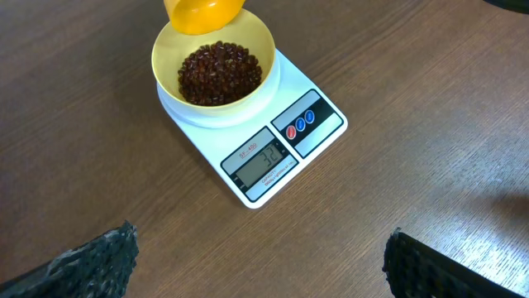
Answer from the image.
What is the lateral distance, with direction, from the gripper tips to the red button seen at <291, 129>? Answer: 3.0 centimetres right
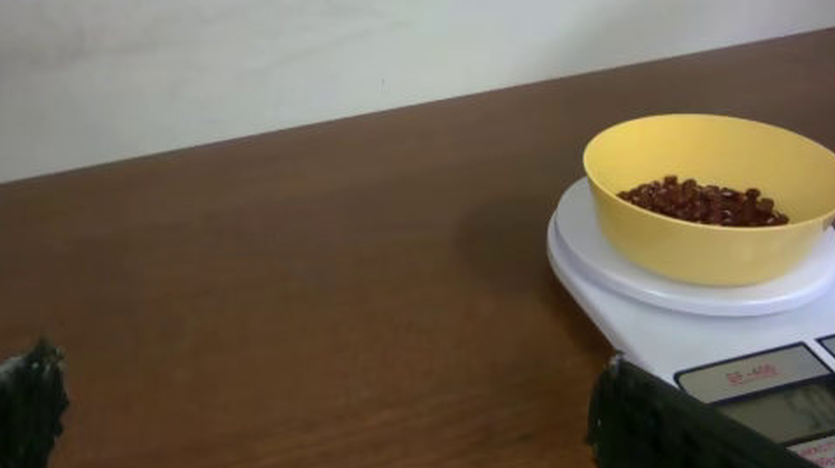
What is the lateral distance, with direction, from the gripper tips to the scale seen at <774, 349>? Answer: 20.7 centimetres right
